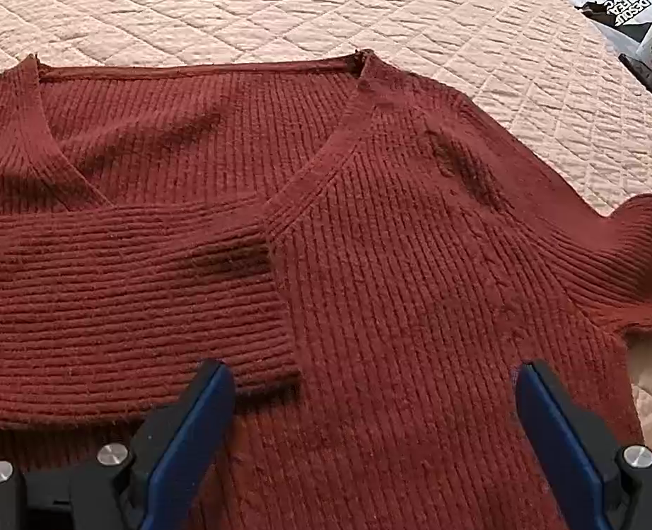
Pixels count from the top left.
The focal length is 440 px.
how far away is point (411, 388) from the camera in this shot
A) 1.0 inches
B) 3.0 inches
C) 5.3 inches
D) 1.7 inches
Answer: C
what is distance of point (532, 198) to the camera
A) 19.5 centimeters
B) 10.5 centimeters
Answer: A
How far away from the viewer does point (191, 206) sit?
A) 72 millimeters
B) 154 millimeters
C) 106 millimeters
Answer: B
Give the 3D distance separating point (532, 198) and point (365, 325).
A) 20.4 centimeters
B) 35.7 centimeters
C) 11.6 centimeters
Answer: C
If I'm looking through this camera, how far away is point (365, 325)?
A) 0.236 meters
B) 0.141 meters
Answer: B
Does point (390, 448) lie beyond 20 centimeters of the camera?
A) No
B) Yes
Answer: A
